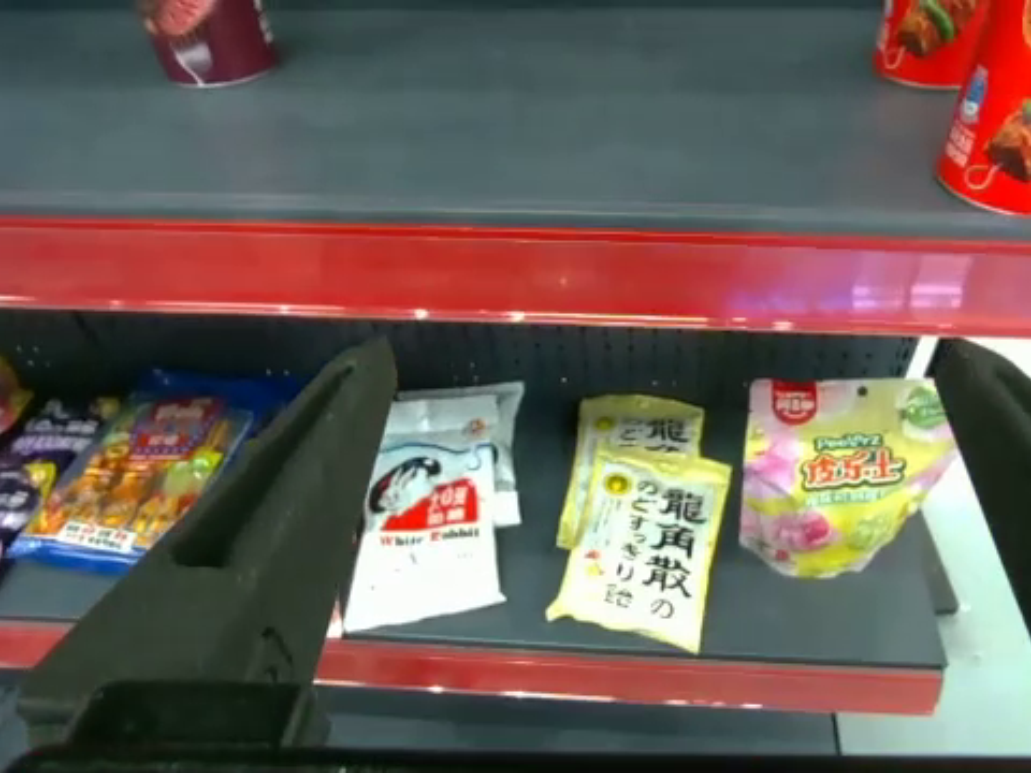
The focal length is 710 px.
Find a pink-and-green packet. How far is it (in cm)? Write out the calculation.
Position in the image: (847, 475)
Edge pixels: (744, 478), (939, 478)
Apparent size = 939 − 744 = 195 px
Physical size ≈ 16.1 cm
Distance = focal length × physical size ÷ apparent size = 710 × 16.1 ÷ 195 = 58.6 cm
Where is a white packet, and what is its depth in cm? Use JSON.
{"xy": [428, 527], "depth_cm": 64.3}
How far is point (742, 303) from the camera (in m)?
0.296
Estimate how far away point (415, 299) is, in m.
0.302
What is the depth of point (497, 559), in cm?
65.4
